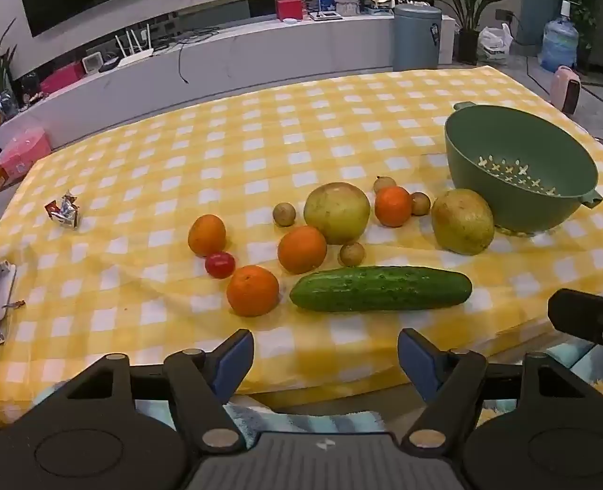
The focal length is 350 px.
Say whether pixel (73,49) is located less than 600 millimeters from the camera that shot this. no
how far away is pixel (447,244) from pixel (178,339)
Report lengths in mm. 274 millimeters
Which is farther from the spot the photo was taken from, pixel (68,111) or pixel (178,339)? pixel (68,111)
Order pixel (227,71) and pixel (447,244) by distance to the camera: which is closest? pixel (447,244)
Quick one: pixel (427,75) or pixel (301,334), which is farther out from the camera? pixel (427,75)
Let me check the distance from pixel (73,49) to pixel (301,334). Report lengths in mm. 2203 millimeters
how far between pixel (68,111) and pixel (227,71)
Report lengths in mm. 924 millimeters
